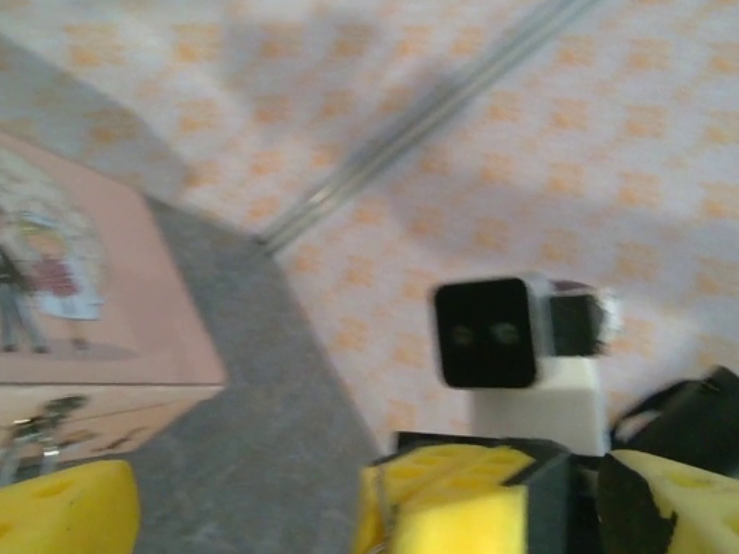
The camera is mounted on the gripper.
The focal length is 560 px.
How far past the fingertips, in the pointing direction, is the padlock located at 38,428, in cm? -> Approx. 13.3 cm.
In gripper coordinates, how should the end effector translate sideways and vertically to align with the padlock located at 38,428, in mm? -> Left: 158 mm, then down: 107 mm.
